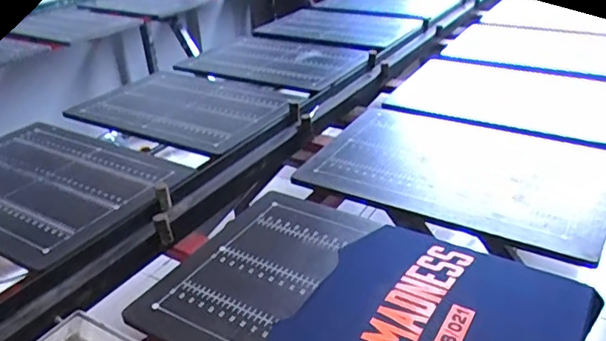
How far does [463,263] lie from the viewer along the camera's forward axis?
0.841 m

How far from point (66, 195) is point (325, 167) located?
0.537m

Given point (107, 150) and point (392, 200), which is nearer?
point (392, 200)

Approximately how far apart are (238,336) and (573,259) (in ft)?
1.806

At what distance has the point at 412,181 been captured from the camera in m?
1.055

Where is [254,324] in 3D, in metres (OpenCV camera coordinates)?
(-0.069, 0.220, 0.762)

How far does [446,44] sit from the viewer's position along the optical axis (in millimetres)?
1829

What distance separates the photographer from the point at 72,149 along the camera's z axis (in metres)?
1.271

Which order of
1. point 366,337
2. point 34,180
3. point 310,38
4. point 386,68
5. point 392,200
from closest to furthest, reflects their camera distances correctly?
point 366,337
point 392,200
point 34,180
point 386,68
point 310,38

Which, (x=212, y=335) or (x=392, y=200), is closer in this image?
(x=212, y=335)

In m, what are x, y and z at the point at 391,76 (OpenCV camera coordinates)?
(0.261, -0.279, 1.575)

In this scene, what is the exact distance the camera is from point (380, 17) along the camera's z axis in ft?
6.617

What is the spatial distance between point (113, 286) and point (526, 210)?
28.57 inches

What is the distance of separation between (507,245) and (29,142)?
1.123 m

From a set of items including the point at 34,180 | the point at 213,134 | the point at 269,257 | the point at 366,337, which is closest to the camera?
the point at 366,337

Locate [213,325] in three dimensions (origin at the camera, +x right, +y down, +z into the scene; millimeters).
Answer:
(-129, 223, 763)

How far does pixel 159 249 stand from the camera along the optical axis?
913 mm

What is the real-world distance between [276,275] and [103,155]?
60.1 cm

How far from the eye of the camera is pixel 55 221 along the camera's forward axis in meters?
0.995

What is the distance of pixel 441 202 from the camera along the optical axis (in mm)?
1006

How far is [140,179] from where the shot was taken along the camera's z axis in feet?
3.718

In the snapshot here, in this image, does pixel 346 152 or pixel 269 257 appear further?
pixel 346 152

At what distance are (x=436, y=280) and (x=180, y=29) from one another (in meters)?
2.231
